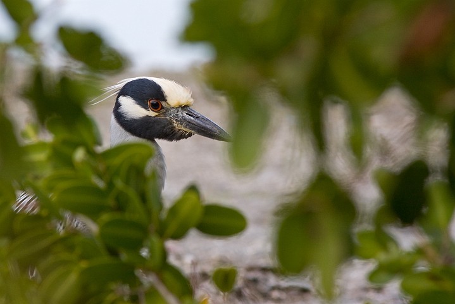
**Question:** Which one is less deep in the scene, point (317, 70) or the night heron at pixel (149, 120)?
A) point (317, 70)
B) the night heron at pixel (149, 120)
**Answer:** A

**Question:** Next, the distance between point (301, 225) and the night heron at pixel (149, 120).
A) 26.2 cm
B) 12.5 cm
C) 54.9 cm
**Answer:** C

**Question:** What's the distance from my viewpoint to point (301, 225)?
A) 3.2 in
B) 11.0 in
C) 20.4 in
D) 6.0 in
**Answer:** C

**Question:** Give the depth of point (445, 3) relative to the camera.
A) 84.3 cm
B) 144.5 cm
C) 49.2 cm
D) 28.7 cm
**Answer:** C

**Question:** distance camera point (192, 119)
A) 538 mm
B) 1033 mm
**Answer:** B

